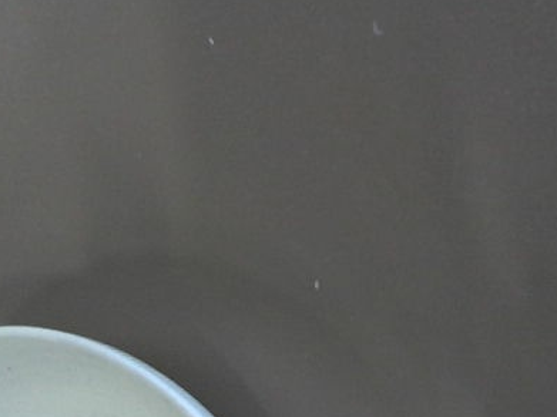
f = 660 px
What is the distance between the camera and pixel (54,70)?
23.1 cm.

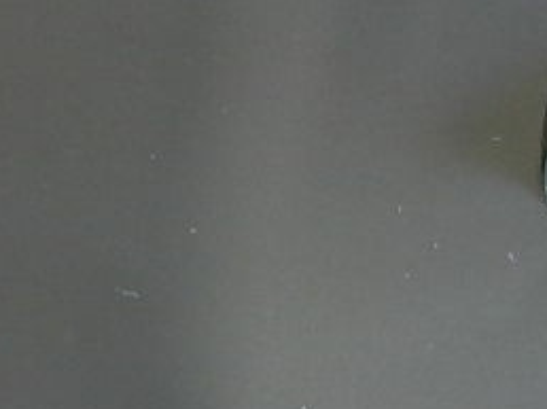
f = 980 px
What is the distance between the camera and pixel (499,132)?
35.5 cm.

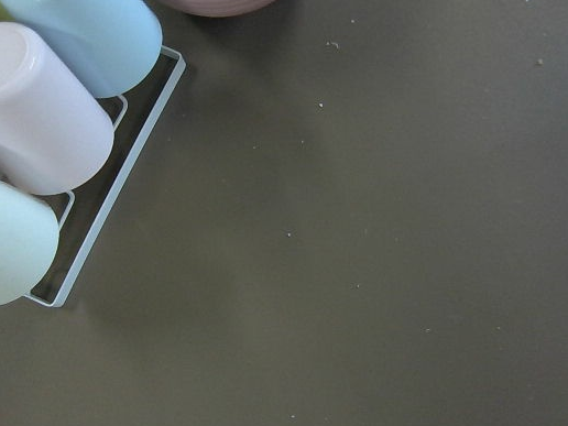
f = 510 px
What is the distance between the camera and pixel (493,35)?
42.4 cm.

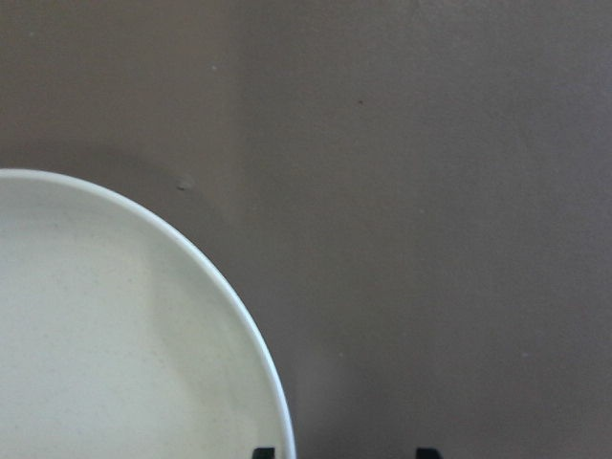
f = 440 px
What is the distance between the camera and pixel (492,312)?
15.7 cm.

